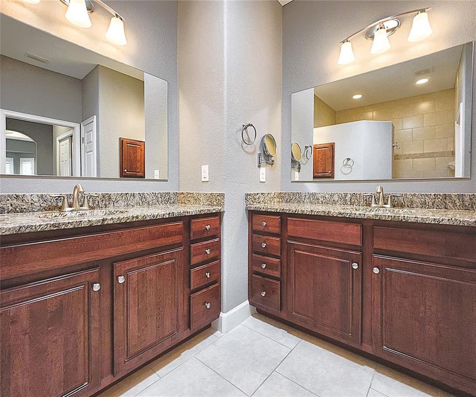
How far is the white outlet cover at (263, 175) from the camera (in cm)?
215.8
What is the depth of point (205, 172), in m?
1.908
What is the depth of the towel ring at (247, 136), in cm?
194.1
